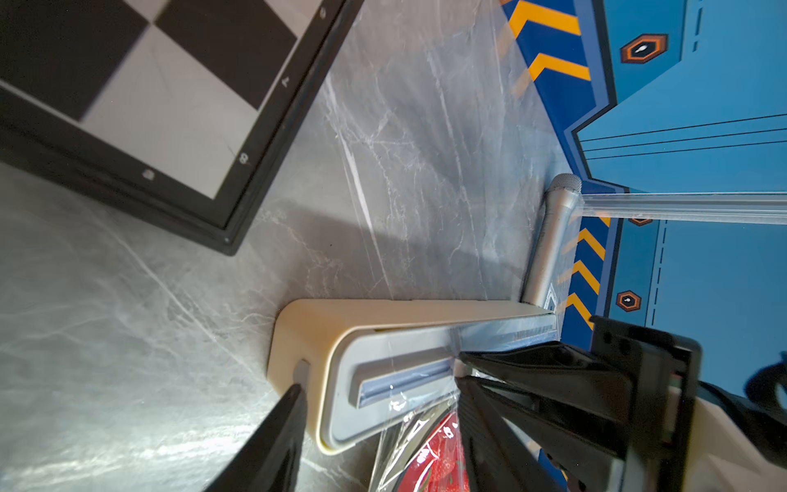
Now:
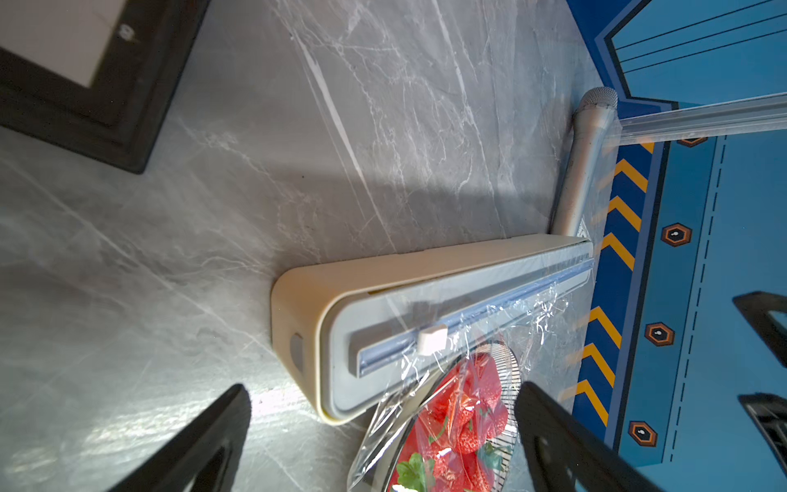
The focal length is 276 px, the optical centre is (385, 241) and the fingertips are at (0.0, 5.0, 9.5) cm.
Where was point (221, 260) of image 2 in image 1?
[257, 317]
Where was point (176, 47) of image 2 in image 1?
[273, 165]
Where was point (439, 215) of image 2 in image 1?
[434, 277]
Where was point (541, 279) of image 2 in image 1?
[513, 341]
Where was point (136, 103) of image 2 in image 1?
[242, 209]
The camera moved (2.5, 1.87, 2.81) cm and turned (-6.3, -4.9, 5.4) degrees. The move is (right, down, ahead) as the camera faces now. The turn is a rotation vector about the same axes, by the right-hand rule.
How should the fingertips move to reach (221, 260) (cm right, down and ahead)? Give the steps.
Same point in image 1: (257, 317)
Lens distortion: small
Without the rotation = (257, 317) rotated by (6.3, 4.9, -5.4) degrees = (293, 293)
Shift in x = 293 − 221 = 72 px
Pixels from centre = 293 − 385 = -92 px
Depth = (focal length × move right − pixels from centre × move ahead) / shift = (276 × 2.5 − (-92) × 2.81) / 72 = (690 − (-258.52)) / 72 = 948.52 / 72 = 13.2 cm
Right of the camera = (x − centre x) × depth / focal length = (221 − 385) × 13.2 / 276 = -7.8 cm
Down from the camera = (y − centre y) × depth / focal length = (260 − 241) × 13.2 / 276 = 0.9 cm
From the fingertips = (right, down, depth) − fingertips = (-7.8, 0.9, 13.2) − (0.0, 5.0, 9.5) = (-7.8, -4.1, 3.7) cm
Would closing now pinch that exact spot? no
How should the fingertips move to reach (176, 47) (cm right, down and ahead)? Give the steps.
Same point in image 1: (273, 165)
Lens distortion: small
Without the rotation = (273, 165) rotated by (6.3, 4.9, -5.4) degrees = (288, 144)
Shift in x = 288 − 176 = 112 px
Pixels from centre = 288 − 385 = -97 px
Depth = (focal length × move right − pixels from centre × move ahead) / shift = (276 × 2.5 − (-97) × 2.81) / 112 = (690 − (-272.57)) / 112 = 962.57 / 112 = 8.6 cm
Right of the camera ≈ -6.5 cm
Down from the camera ≈ -5.7 cm
From the fingertips = (right, down, depth) − fingertips = (-6.5, -5.7, 8.6) − (0.0, 5.0, 9.5) = (-6.5, -10.7, -0.9) cm
Would closing now pinch that exact spot? no
